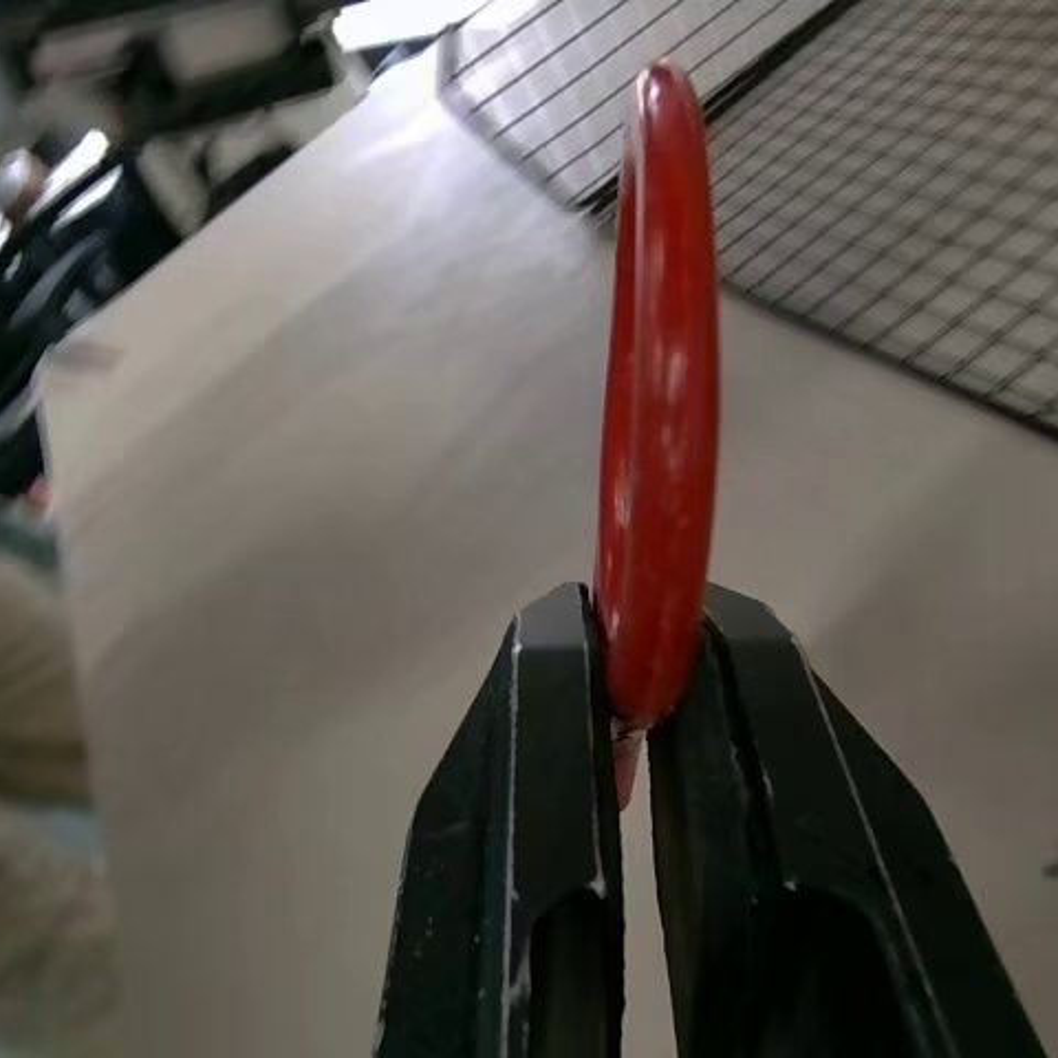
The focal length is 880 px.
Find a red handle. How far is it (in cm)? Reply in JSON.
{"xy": [662, 386], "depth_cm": 6.4}
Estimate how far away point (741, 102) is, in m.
0.330
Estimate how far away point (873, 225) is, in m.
0.256
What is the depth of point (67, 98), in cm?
19.8
